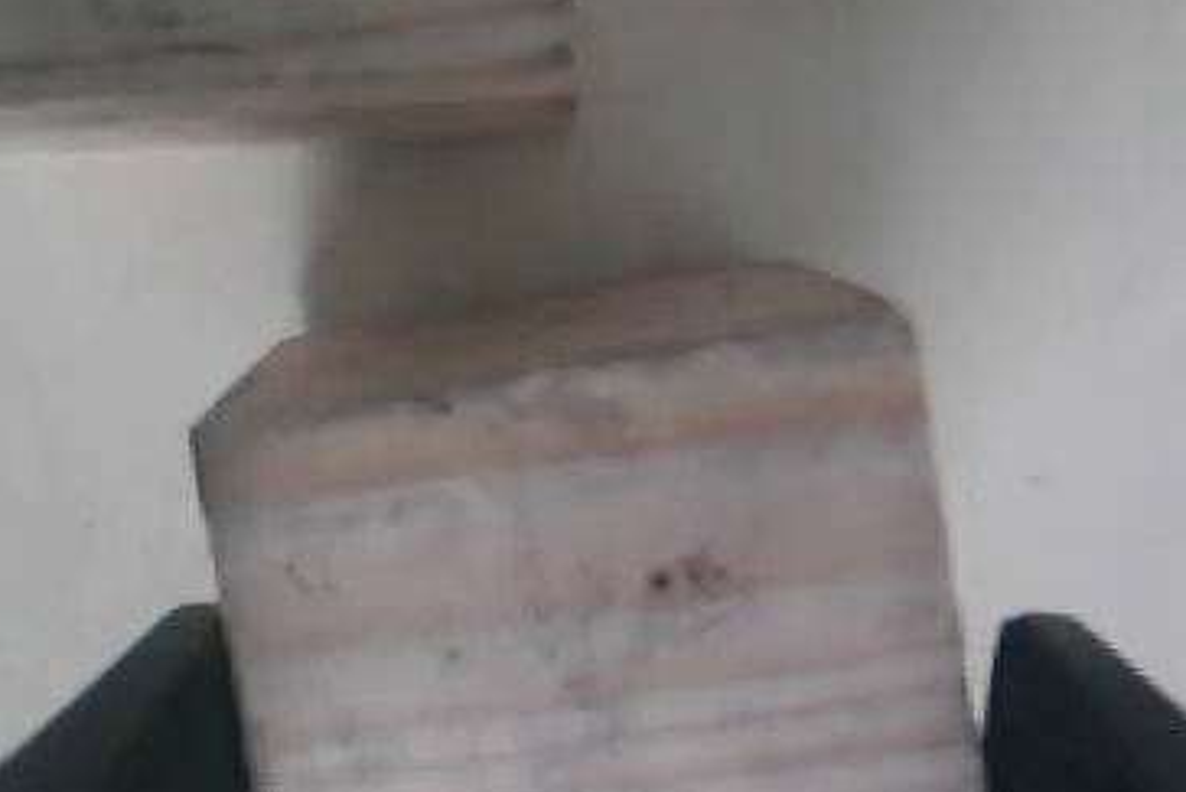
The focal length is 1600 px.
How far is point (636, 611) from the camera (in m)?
0.107
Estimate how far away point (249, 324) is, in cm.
16.0
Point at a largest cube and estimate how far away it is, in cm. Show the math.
Pixel: (591, 607)
Opposite edges: (248, 730), (952, 616)
Apparent span = sqrt((952 - 248)**2 + (730 - 616)**2) = 713 px
True span ~ 4.7 cm
Depth = focal length * true span / apparent span = 1600 * 4.7 / 713 = 10.5 cm
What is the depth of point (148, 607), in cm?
16.1
